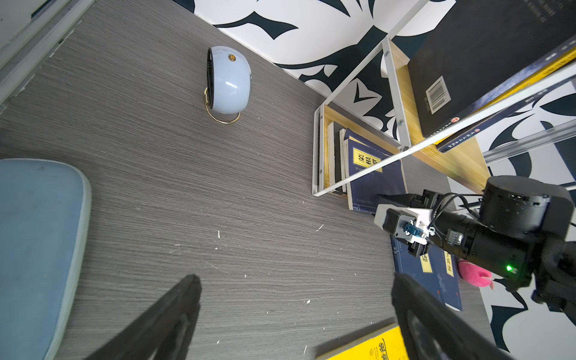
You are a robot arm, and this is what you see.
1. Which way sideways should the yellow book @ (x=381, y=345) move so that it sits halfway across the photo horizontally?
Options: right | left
left
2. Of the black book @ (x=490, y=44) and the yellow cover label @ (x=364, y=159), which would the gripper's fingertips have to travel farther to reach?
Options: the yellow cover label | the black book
the yellow cover label
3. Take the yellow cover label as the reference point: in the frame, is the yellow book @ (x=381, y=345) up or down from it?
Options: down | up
down
